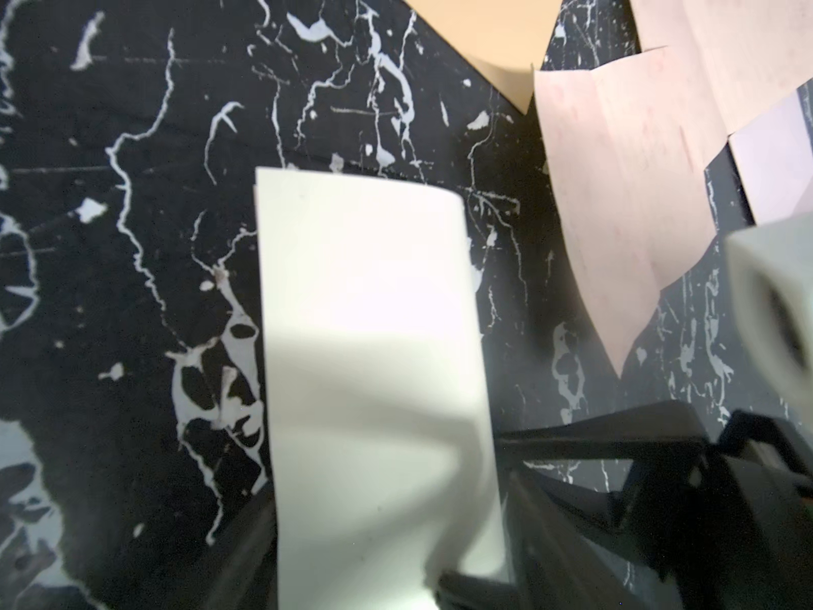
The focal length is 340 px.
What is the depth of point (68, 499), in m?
0.088
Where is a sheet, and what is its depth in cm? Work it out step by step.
Pixel: (630, 183)
Opposite edges: (606, 65), (654, 311)
Size in the image = sqrt((654 - 606)^2 + (311 - 65)^2) = 251 px
Physical size: about 14.7 cm
Depth = focal length * physical size / size in the image = 340 * 14.7 / 251 = 19.9 cm
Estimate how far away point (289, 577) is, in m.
0.089
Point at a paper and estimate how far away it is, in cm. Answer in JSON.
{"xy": [501, 32], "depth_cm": 17.3}
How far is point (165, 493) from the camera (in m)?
0.098
